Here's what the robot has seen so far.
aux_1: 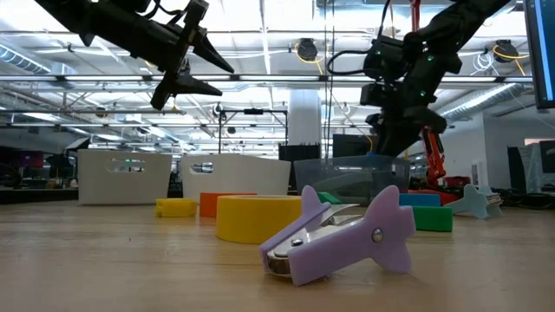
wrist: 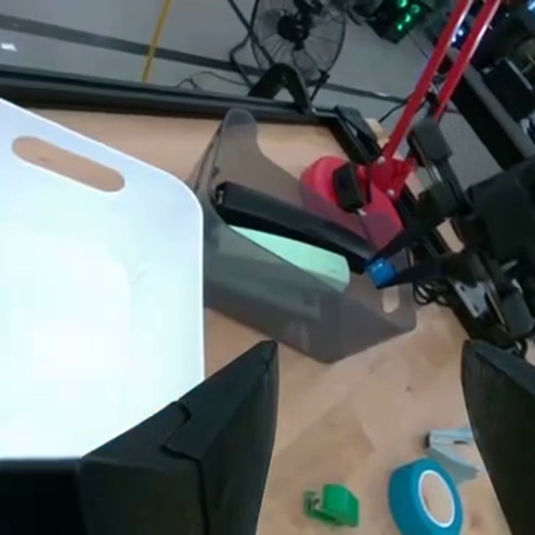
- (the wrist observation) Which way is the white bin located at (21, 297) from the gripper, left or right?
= left
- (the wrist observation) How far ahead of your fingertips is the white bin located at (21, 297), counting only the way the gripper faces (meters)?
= 0.152
